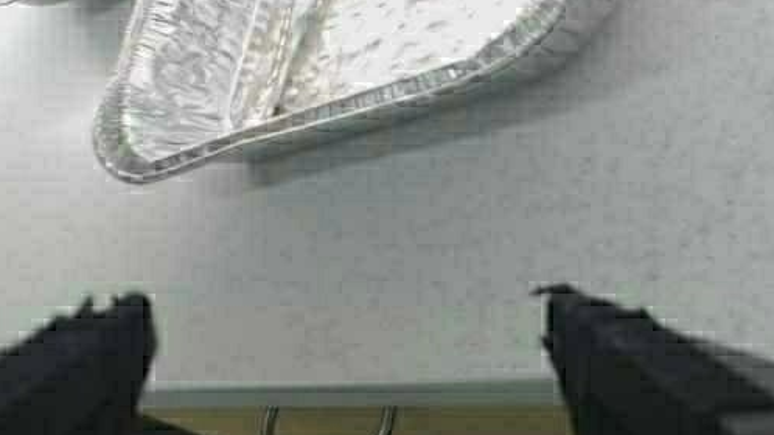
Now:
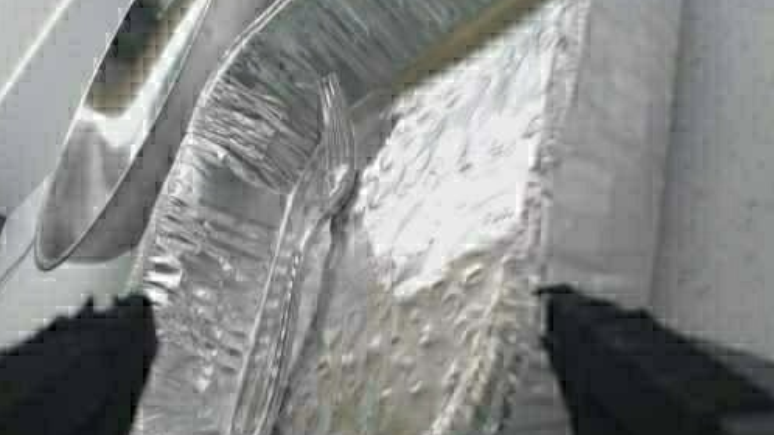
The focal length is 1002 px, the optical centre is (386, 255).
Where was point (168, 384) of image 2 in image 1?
[176, 74]
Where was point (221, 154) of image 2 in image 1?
out of view
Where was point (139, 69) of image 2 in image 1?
out of view
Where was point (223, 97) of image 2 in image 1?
out of view
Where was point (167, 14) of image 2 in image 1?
out of view
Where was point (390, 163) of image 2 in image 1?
out of view
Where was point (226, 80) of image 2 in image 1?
out of view
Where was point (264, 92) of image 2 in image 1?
out of view
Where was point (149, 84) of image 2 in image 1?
out of view
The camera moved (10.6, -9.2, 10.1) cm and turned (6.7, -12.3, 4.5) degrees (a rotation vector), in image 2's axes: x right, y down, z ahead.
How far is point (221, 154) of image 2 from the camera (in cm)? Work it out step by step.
Same point in image 1: out of view, so can't triangulate
Depth ≈ 52.7 cm
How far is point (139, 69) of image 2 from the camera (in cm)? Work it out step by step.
Same point in image 1: out of view, so can't triangulate
Depth ≈ 82.0 cm
